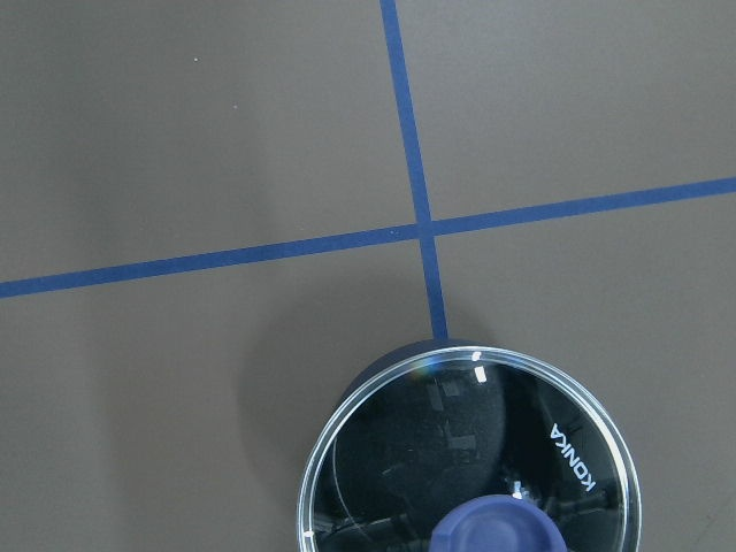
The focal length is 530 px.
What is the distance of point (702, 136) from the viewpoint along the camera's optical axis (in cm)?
36.1

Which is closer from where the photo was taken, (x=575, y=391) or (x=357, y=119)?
(x=575, y=391)

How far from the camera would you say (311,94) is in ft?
1.160

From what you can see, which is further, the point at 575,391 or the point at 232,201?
the point at 232,201

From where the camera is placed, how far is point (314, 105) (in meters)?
0.354

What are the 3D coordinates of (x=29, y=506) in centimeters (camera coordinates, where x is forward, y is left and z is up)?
(35.3, 22.6, -15.2)

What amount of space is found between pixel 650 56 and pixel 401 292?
0.759 ft

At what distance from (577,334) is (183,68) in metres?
0.317

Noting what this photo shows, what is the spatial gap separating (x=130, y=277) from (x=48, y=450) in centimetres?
12.7

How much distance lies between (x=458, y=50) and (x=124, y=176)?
236 millimetres

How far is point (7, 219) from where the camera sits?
1.148 ft

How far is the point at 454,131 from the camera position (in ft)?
1.170

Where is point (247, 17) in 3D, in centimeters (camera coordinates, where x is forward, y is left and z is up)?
(35.2, 7.9, 17.2)

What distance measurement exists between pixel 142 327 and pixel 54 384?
69 mm

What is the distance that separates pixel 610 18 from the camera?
0.358 meters

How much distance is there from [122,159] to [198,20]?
104 millimetres

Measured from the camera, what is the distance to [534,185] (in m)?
0.359

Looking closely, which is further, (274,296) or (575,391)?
(274,296)

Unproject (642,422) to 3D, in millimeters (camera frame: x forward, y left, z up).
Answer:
(364, -187, -99)

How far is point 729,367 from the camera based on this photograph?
364mm

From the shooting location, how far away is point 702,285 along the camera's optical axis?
36.3cm
